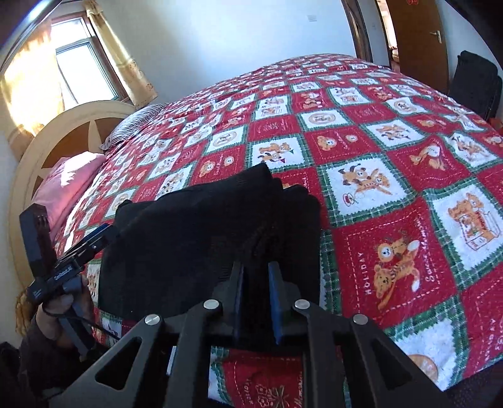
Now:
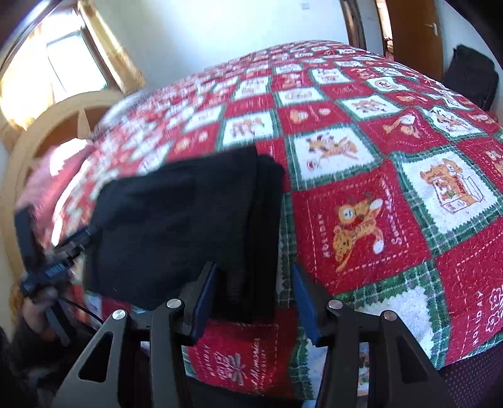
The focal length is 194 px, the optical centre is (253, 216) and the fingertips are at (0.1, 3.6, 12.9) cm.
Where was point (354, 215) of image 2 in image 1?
[392, 253]
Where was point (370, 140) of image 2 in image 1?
[400, 173]
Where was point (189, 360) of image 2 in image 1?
[226, 390]
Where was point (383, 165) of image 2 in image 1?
[417, 203]
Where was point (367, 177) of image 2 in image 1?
[401, 215]
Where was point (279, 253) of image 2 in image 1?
[321, 288]
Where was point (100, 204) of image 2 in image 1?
[116, 222]
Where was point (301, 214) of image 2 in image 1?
[342, 252]
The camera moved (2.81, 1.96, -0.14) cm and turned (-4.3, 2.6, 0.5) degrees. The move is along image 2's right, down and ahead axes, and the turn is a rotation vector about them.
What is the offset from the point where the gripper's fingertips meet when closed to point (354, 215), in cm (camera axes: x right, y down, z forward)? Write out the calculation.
Match in image 1: (392, 253)
Lens distortion: too large to triangulate
Depth ≈ 12.4 cm
Right of the camera ≈ 7.2 cm
Down from the camera ≈ 0.0 cm
From the fingertips = (right, down, depth) − fingertips = (7.2, 0.0, 12.4) − (0.1, 3.6, 12.9) = (7.1, -3.6, -0.5) cm
Would the fingertips close on that exact spot? no
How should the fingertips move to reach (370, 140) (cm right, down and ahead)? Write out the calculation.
Match in image 1: (400, 173)
Lens distortion: too large to triangulate
Depth ≈ 16.6 cm
Right of the camera ≈ 12.3 cm
Down from the camera ≈ -8.0 cm
From the fingertips = (right, down, depth) − fingertips = (12.3, -8.0, 16.6) − (0.1, 3.6, 12.9) = (12.2, -11.6, 3.7) cm
Would the fingertips close on that exact spot? no
